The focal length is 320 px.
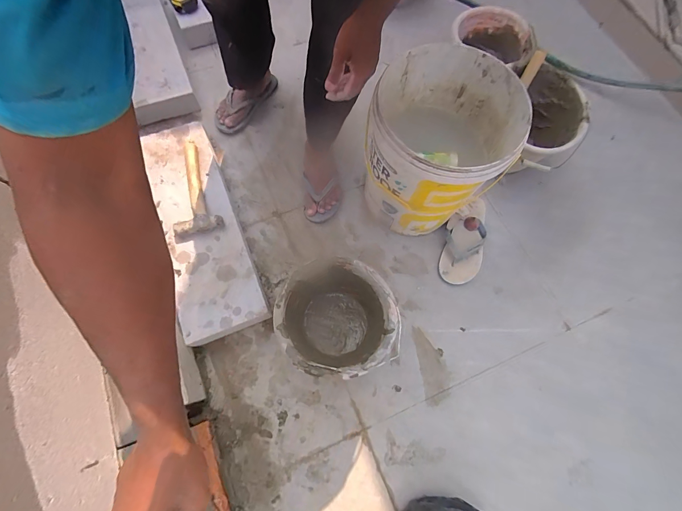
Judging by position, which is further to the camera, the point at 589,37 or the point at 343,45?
the point at 589,37

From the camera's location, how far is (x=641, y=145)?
1058 millimetres

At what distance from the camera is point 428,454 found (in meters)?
0.738

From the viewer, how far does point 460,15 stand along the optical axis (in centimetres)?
97.0

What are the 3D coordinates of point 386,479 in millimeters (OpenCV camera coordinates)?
(102, 500, 730)

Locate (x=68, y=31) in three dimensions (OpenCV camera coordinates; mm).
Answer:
(-143, -118, 169)

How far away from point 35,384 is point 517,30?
54.46 inches

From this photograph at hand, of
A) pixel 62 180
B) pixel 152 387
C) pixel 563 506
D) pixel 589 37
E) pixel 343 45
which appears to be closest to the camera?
pixel 62 180

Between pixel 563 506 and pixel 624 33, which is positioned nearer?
pixel 563 506

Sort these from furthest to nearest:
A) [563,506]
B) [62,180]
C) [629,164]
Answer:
[629,164] → [563,506] → [62,180]

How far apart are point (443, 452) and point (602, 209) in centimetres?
88.3

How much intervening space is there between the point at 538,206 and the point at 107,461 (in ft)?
3.913

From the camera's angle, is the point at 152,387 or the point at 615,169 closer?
the point at 152,387

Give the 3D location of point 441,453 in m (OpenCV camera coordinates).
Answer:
(0.226, 0.446, 0.736)

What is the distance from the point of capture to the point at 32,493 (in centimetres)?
31.8

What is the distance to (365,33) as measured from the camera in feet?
1.643

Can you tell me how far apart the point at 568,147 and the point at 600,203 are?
34.8 cm

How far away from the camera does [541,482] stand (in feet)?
2.415

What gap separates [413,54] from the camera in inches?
26.59

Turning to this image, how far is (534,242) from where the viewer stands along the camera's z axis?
3.236ft

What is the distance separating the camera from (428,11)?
99.2 centimetres

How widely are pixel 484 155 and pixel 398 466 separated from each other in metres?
0.743

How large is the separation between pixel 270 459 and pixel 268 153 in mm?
804
